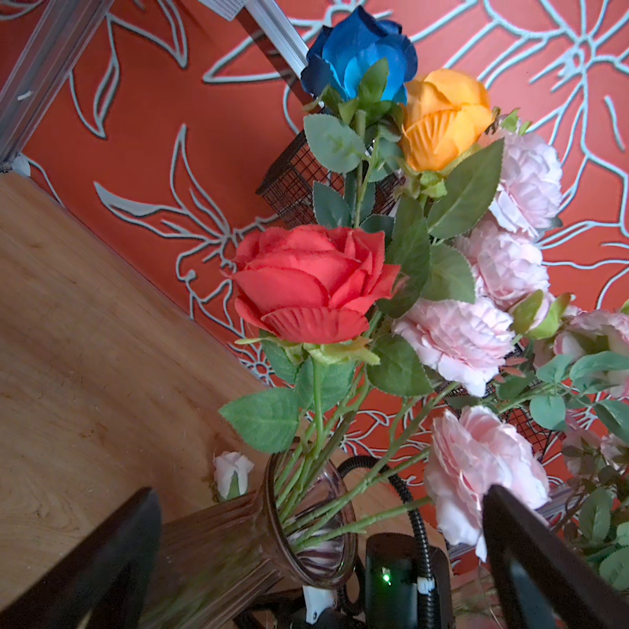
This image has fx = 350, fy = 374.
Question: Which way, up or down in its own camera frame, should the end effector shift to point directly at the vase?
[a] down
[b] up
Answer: a

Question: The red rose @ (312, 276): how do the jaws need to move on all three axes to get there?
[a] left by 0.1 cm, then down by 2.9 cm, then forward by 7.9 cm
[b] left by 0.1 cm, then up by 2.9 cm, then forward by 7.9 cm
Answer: b

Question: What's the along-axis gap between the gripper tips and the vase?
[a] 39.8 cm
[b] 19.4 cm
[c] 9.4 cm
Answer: c

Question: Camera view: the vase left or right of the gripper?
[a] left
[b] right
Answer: a

